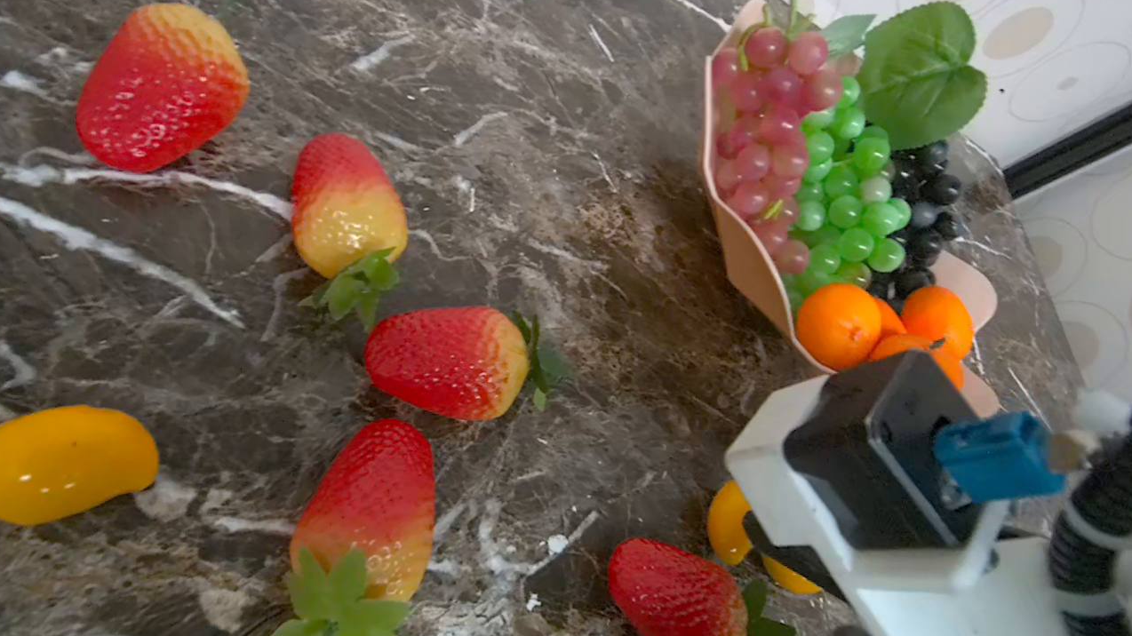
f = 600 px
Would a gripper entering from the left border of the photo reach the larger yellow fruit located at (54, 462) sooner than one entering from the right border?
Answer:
Yes
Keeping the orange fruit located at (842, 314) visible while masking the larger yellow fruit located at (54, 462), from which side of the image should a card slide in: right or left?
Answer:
Left
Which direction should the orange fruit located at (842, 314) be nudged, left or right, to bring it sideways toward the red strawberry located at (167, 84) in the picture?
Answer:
Left
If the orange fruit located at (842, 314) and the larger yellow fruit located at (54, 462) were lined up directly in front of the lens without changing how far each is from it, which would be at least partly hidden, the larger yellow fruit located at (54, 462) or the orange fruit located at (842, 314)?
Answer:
The orange fruit
